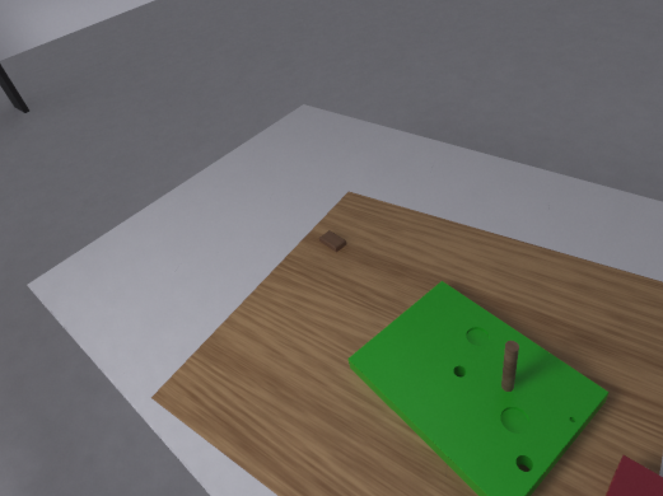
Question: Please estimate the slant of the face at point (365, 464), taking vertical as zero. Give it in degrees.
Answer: approximately 90°

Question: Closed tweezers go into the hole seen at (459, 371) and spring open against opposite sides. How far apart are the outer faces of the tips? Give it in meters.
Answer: approximately 0.012 m

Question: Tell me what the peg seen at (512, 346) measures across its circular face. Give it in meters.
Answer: approximately 0.011 m

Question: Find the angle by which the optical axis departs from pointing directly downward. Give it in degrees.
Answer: approximately 47°

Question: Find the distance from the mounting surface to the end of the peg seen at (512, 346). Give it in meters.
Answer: approximately 0.061 m

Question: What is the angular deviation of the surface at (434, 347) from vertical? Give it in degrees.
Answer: approximately 90°

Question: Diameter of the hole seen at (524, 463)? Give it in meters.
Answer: approximately 0.013 m

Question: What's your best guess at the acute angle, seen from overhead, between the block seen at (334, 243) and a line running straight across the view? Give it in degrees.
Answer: approximately 48°

